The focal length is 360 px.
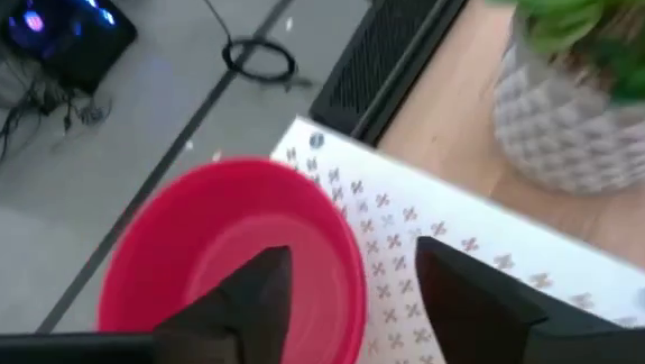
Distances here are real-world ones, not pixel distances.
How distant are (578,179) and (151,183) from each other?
5.251ft

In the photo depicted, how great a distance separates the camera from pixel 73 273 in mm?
1512

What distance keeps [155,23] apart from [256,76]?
895 mm

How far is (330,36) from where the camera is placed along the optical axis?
5.116 feet

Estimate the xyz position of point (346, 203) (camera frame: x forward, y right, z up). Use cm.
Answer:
(19.6, 1.3, -1.2)

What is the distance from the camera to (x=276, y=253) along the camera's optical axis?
94mm

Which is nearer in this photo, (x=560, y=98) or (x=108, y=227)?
(x=560, y=98)

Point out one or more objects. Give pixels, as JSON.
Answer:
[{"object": "red mini bowl", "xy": [193, 239]}]

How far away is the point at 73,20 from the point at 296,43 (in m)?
1.156

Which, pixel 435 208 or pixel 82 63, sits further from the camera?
pixel 82 63

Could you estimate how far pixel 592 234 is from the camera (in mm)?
274

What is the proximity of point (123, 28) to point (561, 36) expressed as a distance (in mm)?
2278

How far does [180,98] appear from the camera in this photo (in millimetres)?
1709

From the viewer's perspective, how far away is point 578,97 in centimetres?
19.6

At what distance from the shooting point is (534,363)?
0.183ft

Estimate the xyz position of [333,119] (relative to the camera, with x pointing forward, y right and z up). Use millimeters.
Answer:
(721, 22, 123)

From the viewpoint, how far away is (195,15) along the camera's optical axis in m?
1.914

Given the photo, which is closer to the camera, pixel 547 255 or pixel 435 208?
pixel 547 255
